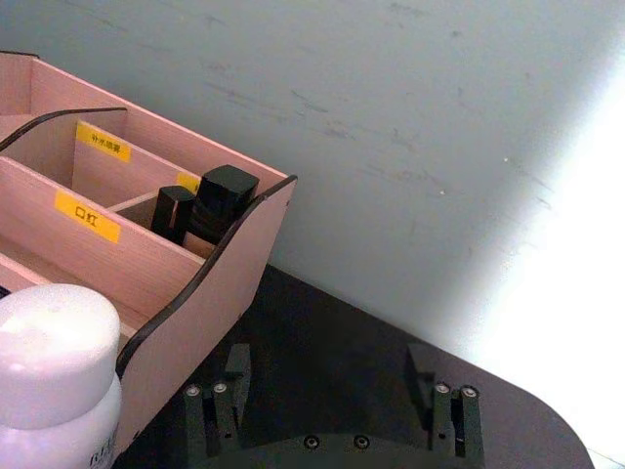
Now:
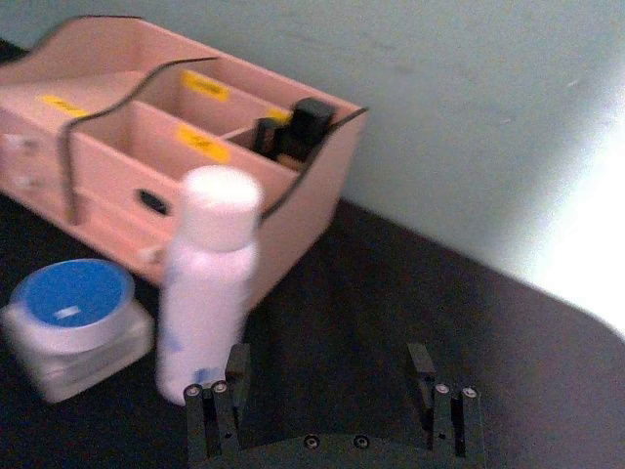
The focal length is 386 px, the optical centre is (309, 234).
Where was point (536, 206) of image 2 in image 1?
[474, 281]
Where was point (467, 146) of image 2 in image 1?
[403, 216]
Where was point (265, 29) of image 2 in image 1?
[187, 81]
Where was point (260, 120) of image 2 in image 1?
[164, 189]
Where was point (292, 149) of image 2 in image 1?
[203, 227]
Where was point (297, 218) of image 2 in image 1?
[206, 310]
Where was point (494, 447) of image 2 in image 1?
out of view
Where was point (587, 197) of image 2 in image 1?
[523, 273]
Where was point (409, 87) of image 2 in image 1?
[343, 152]
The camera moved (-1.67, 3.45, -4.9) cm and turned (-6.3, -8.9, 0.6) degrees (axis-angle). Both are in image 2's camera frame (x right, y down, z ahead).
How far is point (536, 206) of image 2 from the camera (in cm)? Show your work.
Match in image 1: (474, 281)
Lens distortion: small
Corrected for the turn = (474, 281) rotated by (6.3, 8.9, -0.6) degrees = (549, 238)
Parallax in y = 238 − 206 = 32 px
Pixels from centre = 238 − 234 = 4 px
Depth = (focal length × move down − pixels from centre × move ahead) ÷ parallax = (386 × 3.45 − 4 × (-4.9)) ÷ 32 = (1331.7 − (-19.6)) ÷ 32 = 1351.3 ÷ 32 = 42.2 cm
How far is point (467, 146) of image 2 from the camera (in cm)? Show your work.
Match in image 1: (403, 216)
Lens distortion: small
Corrected for the turn = (403, 216) rotated by (6.3, 8.9, -0.6) degrees = (471, 170)
Parallax in y = 170 − 146 = 24 px
Pixels from centre = 170 − 234 = -64 px
Depth = (focal length × move down − pixels from centre × move ahead) ÷ parallax = (386 × 3.45 − (-64) × (-4.9)) ÷ 24 = (1331.7 − 313.6) ÷ 24 = 1018.1 ÷ 24 = 42.4 cm
